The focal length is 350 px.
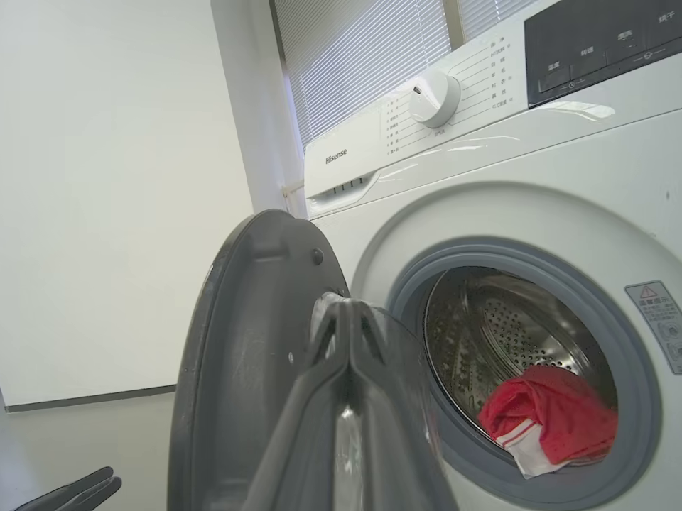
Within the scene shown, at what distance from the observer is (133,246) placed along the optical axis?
1.591 m

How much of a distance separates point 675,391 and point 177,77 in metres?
1.698

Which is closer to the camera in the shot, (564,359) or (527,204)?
(527,204)

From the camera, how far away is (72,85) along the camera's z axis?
144.8 cm

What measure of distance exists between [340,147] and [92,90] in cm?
154.2

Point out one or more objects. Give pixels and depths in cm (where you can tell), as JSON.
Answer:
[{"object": "clothes", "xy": [552, 419], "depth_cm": 44.2}, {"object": "white wall", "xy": [82, 212], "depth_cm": 157.6}, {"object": "door", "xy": [239, 355]}, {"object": "control dial", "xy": [433, 96], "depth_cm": 36.8}]

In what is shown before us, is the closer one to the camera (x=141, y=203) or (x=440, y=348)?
(x=440, y=348)

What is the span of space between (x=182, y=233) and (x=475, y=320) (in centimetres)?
131.7

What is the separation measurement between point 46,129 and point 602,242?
80.69 inches

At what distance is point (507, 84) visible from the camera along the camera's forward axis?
318 mm

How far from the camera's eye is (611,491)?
0.314 m

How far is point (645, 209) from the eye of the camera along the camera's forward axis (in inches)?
9.76

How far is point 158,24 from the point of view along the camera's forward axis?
1363 millimetres

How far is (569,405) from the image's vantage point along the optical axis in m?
0.447

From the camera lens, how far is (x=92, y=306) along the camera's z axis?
1681 millimetres

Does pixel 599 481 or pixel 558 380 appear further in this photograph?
pixel 558 380

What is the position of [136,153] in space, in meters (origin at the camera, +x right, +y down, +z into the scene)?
(-0.896, -0.446, 1.489)

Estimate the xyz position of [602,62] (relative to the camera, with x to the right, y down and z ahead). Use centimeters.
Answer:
(20.0, -14.9, 25.8)
